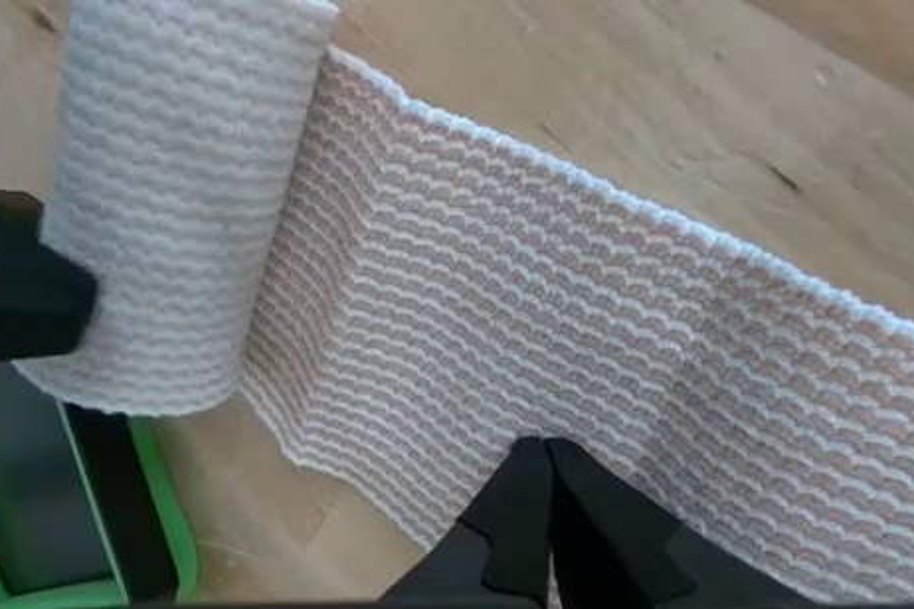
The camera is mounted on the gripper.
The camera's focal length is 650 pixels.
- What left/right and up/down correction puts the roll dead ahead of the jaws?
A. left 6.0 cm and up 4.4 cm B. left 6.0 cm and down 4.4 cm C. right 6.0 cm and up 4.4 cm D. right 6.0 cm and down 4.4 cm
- A
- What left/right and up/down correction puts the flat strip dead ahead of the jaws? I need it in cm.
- left 0.9 cm and up 0.9 cm
